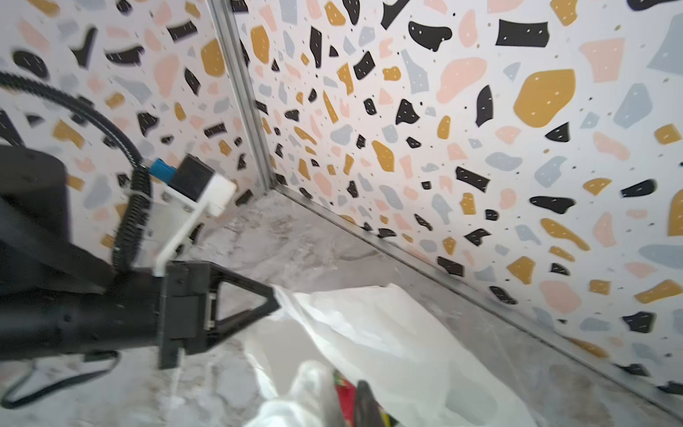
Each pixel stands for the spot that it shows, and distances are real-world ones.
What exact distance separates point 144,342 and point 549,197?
48.0 centimetres

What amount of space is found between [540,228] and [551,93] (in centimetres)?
17.9

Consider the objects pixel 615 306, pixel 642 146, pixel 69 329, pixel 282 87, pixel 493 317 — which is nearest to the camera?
pixel 69 329

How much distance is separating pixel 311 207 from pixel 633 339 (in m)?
0.63

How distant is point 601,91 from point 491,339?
0.35 meters

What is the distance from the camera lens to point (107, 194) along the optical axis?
1.874 feet

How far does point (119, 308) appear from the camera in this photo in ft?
0.64

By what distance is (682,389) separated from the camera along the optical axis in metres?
0.41

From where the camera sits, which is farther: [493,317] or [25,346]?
[493,317]

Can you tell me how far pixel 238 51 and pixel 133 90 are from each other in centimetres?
21.7

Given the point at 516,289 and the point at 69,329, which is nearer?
the point at 69,329

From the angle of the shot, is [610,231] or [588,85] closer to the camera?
[588,85]

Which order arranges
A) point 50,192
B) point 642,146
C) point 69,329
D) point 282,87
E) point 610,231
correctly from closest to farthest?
point 50,192, point 69,329, point 642,146, point 610,231, point 282,87

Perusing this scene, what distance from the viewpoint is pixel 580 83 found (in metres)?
0.33

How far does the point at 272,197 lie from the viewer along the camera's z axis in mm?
780

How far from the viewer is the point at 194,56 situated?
60.3 cm

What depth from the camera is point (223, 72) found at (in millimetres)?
655

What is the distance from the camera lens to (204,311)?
216mm

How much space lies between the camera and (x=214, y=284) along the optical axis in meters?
0.23

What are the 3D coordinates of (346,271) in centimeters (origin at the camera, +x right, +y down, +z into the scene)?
(1.0, 11.2, 59.6)

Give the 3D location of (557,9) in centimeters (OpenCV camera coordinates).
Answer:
(21.8, -19.3, 31.0)

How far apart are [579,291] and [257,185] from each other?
739mm

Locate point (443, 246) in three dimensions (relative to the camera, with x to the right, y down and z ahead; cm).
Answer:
(19.7, 6.1, 57.2)
